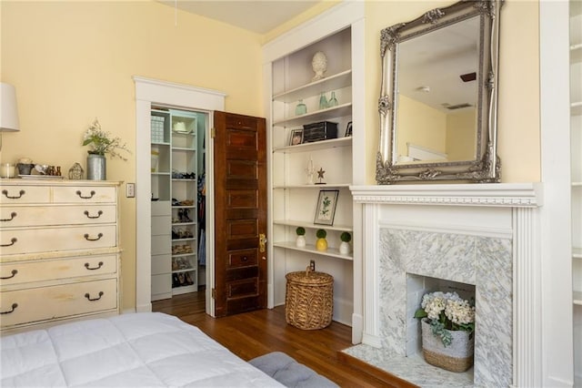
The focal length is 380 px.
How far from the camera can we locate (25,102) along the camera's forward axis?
300 cm

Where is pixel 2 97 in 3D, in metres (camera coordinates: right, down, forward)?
(-1.96, -0.65, 2.56)

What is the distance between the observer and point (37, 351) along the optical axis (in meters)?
1.32

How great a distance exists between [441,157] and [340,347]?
5.56ft

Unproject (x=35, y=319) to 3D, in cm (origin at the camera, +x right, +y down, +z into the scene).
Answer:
(-171, 83, 251)

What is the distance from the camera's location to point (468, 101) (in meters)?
2.45

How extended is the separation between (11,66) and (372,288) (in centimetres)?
331

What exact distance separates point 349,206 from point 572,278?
193 cm

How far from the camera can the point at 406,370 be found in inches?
99.0

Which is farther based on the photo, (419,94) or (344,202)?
(344,202)

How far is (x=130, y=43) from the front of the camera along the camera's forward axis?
3.50 meters

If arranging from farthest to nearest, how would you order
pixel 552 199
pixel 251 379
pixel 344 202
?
pixel 344 202 > pixel 552 199 > pixel 251 379

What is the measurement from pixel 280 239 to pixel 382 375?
2.02 meters

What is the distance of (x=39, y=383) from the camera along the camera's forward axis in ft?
3.62

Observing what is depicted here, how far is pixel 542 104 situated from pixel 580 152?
1.10 ft

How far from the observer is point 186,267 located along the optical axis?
16.3ft

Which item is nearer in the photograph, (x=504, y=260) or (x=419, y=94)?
(x=504, y=260)

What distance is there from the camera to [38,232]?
256 cm

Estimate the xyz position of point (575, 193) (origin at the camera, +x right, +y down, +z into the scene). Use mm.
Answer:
(1589, -3, 2107)

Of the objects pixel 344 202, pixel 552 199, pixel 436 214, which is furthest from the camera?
pixel 344 202

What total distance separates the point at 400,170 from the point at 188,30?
2.61 m

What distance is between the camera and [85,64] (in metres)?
3.28

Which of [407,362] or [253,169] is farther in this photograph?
[253,169]
